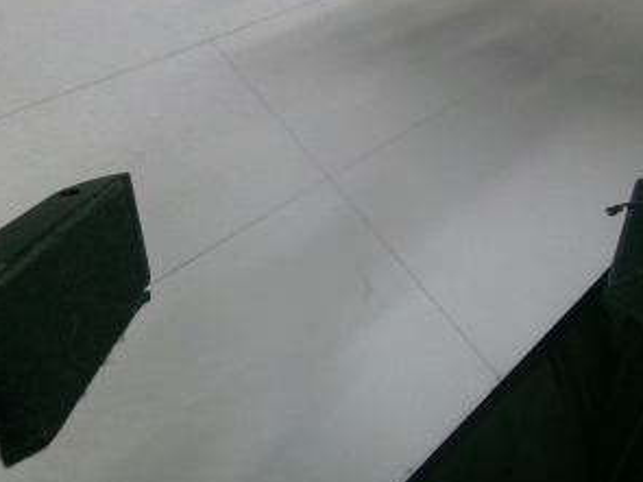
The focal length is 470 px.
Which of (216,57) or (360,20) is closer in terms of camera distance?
(216,57)

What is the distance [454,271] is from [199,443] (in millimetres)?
117

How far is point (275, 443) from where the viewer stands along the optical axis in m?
0.158

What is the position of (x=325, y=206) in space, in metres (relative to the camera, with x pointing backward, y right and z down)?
(-0.201, 0.002, -0.015)

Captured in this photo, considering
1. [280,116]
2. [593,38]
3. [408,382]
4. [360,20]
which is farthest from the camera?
[593,38]

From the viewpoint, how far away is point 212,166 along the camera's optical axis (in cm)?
19.9

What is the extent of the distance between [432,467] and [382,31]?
21.2 centimetres

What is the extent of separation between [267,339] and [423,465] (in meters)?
0.070

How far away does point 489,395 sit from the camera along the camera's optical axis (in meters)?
0.178

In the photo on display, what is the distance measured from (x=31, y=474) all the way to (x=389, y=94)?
0.206 m

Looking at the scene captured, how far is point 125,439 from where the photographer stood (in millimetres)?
151

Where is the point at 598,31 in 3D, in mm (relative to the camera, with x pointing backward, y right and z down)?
(-289, 176, -133)

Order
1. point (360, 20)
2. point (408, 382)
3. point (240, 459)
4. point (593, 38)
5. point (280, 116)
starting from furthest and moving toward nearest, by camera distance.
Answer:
point (593, 38)
point (360, 20)
point (280, 116)
point (408, 382)
point (240, 459)

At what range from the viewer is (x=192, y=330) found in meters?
0.169

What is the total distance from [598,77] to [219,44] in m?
0.217

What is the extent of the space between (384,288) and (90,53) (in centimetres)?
16.6

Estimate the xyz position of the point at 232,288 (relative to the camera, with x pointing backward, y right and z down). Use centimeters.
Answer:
(-17.9, -3.3, 1.8)

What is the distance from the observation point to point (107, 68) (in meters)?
0.212

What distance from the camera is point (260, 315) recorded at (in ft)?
0.577

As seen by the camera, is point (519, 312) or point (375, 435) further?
point (519, 312)

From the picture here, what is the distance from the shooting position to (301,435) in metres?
0.160

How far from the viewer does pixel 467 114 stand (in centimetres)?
23.8

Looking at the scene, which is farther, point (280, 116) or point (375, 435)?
point (280, 116)
